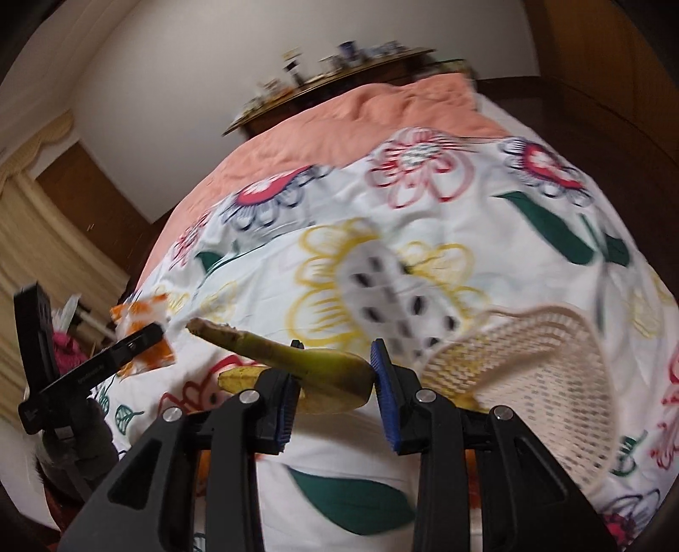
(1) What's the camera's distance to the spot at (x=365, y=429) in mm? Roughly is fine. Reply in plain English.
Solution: The depth is 158 mm.
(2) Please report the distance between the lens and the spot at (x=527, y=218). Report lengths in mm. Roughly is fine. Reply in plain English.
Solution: Approximately 247 mm.
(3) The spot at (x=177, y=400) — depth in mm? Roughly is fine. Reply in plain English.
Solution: 236 mm or so.
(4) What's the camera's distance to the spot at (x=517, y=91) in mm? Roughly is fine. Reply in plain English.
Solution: I'd say 1770 mm.
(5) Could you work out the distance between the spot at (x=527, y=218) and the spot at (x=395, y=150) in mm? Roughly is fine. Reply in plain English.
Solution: My estimate is 263 mm.
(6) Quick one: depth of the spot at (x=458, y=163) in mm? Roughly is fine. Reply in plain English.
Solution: Depth: 324 mm.
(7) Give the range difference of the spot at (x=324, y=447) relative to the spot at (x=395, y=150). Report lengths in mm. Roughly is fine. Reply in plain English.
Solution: Close to -270 mm.
